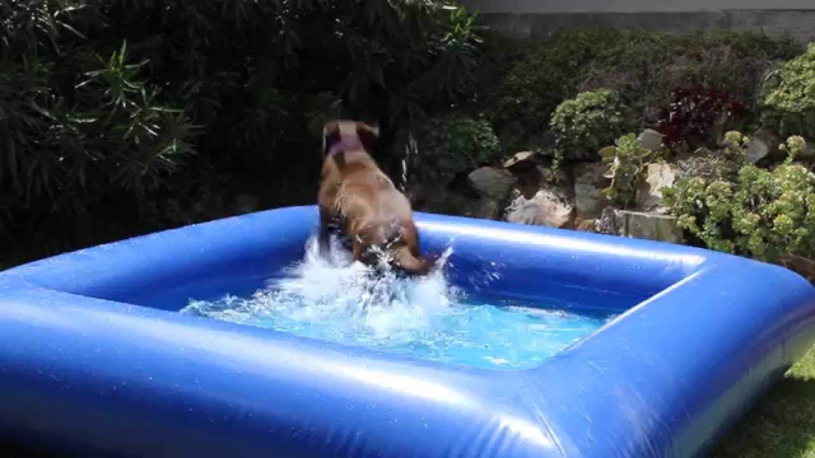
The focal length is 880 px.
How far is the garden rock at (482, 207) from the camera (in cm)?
777.0
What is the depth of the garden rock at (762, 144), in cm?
693.8
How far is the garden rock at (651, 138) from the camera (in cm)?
728.1
